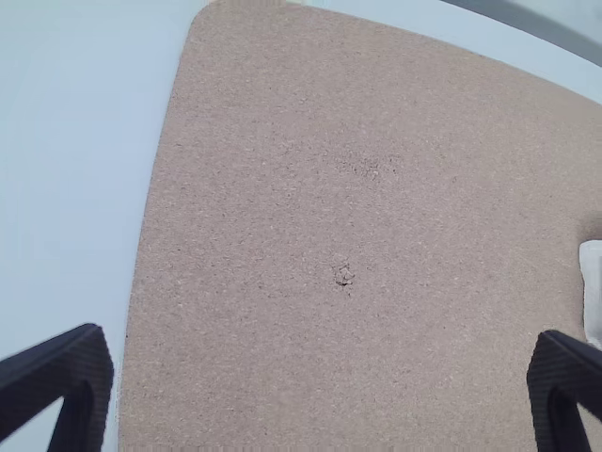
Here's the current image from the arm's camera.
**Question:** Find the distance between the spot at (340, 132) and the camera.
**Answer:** 323 mm

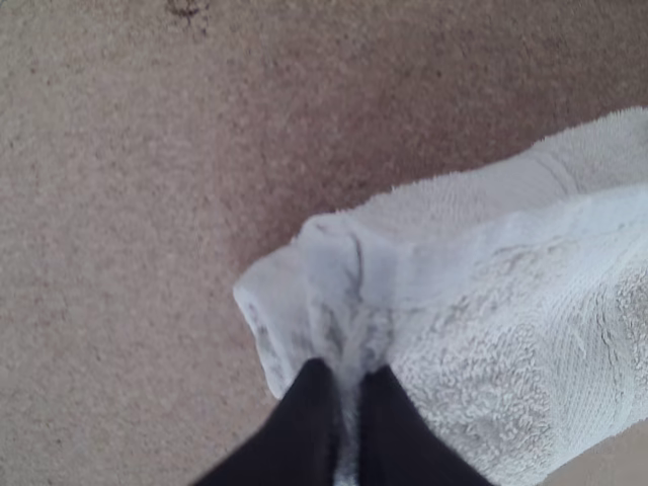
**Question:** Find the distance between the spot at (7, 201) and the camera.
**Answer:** 134 mm

